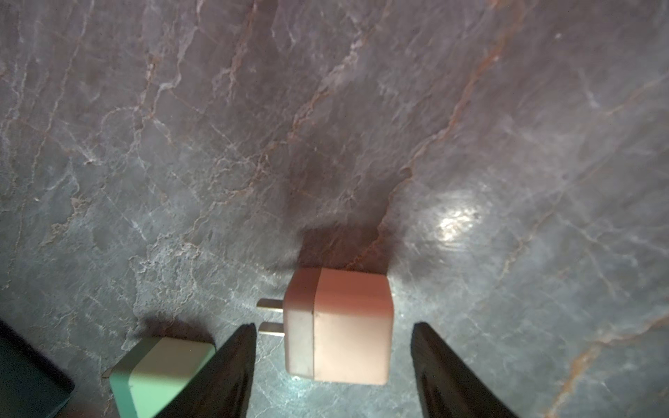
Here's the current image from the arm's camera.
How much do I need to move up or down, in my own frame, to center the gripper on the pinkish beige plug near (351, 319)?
Up 0.3 in.
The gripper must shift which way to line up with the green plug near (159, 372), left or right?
Left.
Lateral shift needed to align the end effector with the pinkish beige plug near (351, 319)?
Right 0.3 in.
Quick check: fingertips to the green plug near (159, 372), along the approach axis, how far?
0.4 in.
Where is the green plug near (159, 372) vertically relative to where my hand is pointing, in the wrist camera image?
Down 1.6 in.
